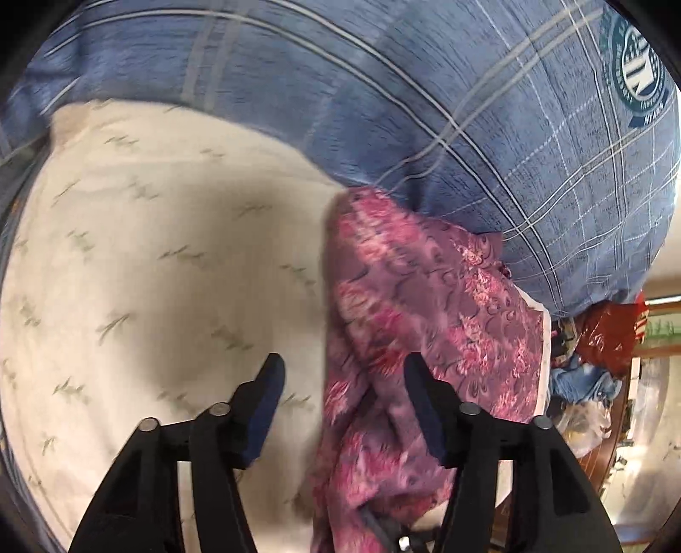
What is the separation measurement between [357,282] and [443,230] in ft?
0.35

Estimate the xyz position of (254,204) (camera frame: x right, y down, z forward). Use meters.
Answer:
(-0.052, -0.051, 0.144)

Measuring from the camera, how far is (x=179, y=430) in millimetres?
63

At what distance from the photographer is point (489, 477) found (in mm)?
43

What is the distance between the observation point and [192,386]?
0.361ft

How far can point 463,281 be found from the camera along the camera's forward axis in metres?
0.22

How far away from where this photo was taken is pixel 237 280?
0.13 metres

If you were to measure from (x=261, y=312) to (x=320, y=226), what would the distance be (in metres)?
0.07

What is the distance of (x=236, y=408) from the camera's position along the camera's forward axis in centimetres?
7.3

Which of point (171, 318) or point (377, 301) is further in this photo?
point (377, 301)

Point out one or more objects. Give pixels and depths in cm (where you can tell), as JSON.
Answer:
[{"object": "blue checked cover", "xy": [426, 106]}, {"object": "pink floral garment", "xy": [426, 306]}, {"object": "cream sheet", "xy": [149, 255], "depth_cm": 10.6}]

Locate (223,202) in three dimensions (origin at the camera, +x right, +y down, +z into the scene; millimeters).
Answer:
(-68, -50, 133)

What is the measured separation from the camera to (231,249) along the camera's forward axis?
13.3cm

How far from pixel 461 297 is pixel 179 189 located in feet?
0.73

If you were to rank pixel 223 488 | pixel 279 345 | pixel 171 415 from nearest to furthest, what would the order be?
pixel 223 488 → pixel 171 415 → pixel 279 345

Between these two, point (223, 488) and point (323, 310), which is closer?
point (223, 488)

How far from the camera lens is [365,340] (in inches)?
5.78
